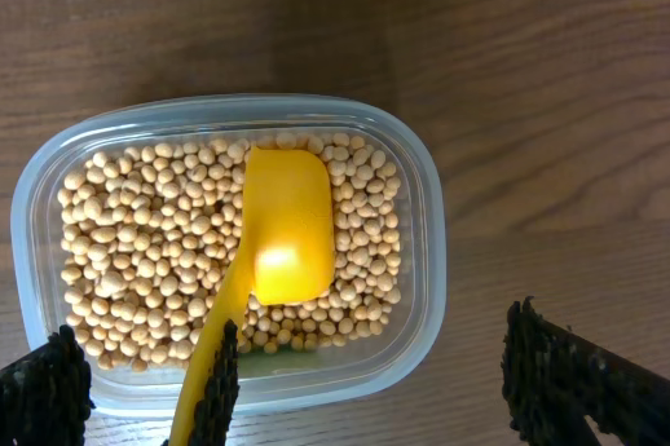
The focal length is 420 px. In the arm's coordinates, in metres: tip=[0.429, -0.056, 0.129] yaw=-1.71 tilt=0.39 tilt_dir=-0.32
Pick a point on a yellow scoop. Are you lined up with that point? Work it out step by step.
Yellow scoop: pixel (282, 263)
Going straight down, the gripper lands at: (271, 297)
Error right in the picture ≈ 0.004 m
Error up in the picture ≈ 0.014 m
Picture right, in the arm's axes = (cos(yaw), sin(yaw)) = (cos(-1.71), sin(-1.71)) = (-0.139, -0.990)
Picture up, in the arm's axes = (-sin(yaw), cos(yaw)) = (0.990, -0.139)
Move = error right · picture right + error up · picture up = 0.004 · (-0.139, -0.990) + 0.014 · (0.990, -0.139) = (0.013, -0.006) m
Goal = tip + move = (0.429, -0.056) + (0.013, -0.006) = (0.442, -0.062) m
Distance to move = √(0.013² + (-0.006)²) = 0.014 m
Lined up (within 0.02 m)? 0.014 < 0.02, so yes
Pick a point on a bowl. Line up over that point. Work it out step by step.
Bowl: pixel (291, 380)
Going straight down, the gripper lands at: (271, 297)
Error right in the picture ≈ 0.009 m
Error up in the picture ≈ -0.036 m
Picture right, in the arm's axes = (cos(yaw), sin(yaw)) = (cos(-1.71), sin(-1.71)) = (-0.139, -0.990)
Picture up, in the arm's axes = (-sin(yaw), cos(yaw)) = (0.990, -0.139)
Move = error right · picture right + error up · picture up = 0.009 · (-0.139, -0.990) + (-0.036) · (0.990, -0.139) = (-0.037, -0.004) m
Goal = tip + move = (0.429, -0.056) + (-0.037, -0.004) = (0.392, -0.060) m
Distance to move = √((-0.037)² + (-0.004)²) = 0.037 m
Lined up to begin with (within 0.02 m)? 0.037 ≥ 0.02, so no
